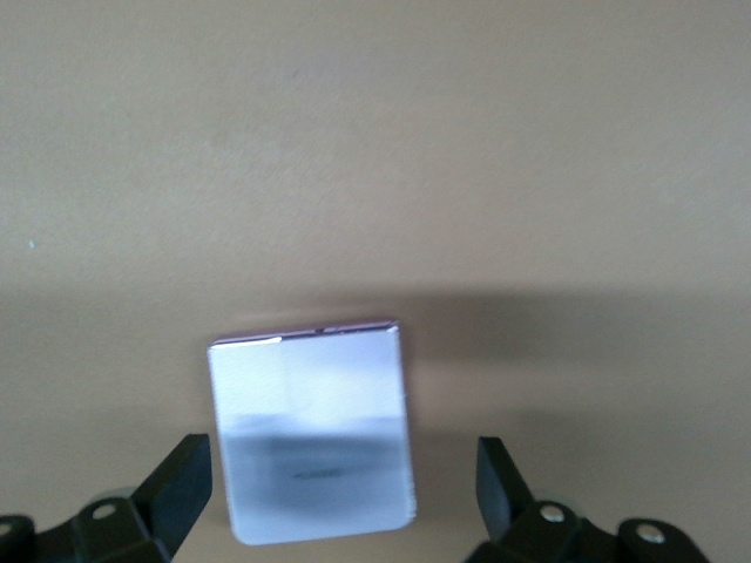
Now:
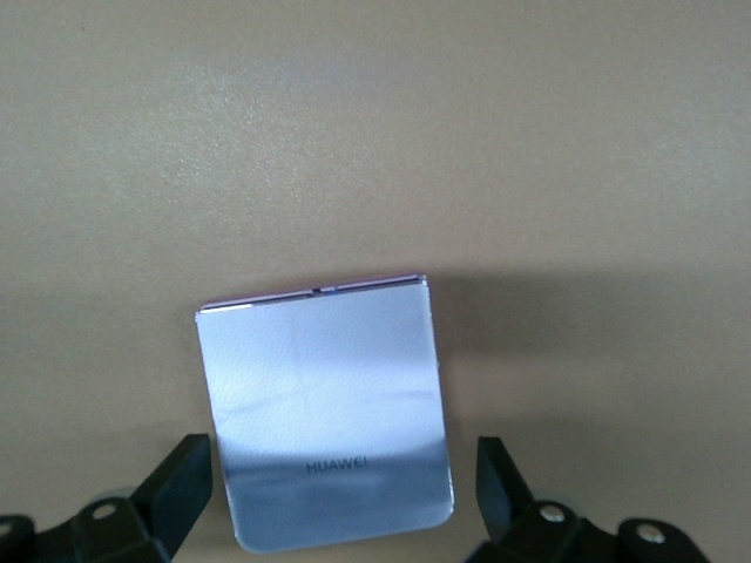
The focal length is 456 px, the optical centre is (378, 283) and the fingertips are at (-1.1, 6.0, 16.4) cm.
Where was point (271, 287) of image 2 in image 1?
[269, 327]
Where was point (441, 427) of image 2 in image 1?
[404, 447]
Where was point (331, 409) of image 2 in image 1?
[315, 429]
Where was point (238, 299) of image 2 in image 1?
[242, 337]
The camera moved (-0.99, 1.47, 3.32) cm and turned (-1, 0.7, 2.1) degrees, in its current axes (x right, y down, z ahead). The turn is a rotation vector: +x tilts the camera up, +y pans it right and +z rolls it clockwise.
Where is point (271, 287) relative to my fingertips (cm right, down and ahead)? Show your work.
In image 1: (269, 327)
Lens distortion: small
Corrected for the turn = (269, 327) rotated by (1, -0.7, -2.1) degrees = (265, 323)
Shift in y = 323 − 287 = 36 px
Pixels from centre = 323 − 283 = 40 px
Depth = (focal length × move down − pixels from centre × move ahead) ÷ shift = (456 × 1.47 − 40 × 3.32) ÷ 36 = (670.32 − 132.8) ÷ 36 = 537.52 ÷ 36 = 14.9 cm
Right of the camera = (x − centre x) × depth ÷ focal length = (271 − 378) × 14.9 ÷ 456 = -3.5 cm
Down from the camera = (y − centre y) × depth ÷ focal length = (287 − 283) × 14.9 ÷ 456 = 0.1 cm
From the fingertips = (right, down, depth) − fingertips = (-3.5, 0.1, 14.9) − (-1.1, 6.0, 16.4) = (-2.4, -5.9, -1.5) cm
Would closing now pinch that exact spot? no
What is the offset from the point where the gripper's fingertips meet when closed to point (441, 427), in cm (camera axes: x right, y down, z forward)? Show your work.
In image 1: (404, 447)
Lens distortion: small
Corrected for the turn = (404, 447) rotated by (1, -0.7, -2.1) degrees = (404, 437)
Shift in x = 404 − 441 = -37 px
Pixels from centre = 404 − 378 = 26 px
Depth = (focal length × move right − pixels from centre × move ahead) ÷ shift = (456 × (-0.99) − 26 × 3.32) ÷ (-37) = (-451.44 − 86.32) ÷ (-37) = -537.76 ÷ (-37) = 14.5 cm
Right of the camera = (x − centre x) × depth ÷ focal length = (441 − 378) × 14.5 ÷ 456 = 2.0 cm
Down from the camera = (y − centre y) × depth ÷ focal length = (427 − 283) × 14.5 ÷ 456 = 4.6 cm
From the fingertips = (right, down, depth) − fingertips = (2.0, 4.6, 14.5) − (-1.1, 6.0, 16.4) = (3.1, -1.4, -1.9) cm
Would closing now pinch that exact spot? maybe
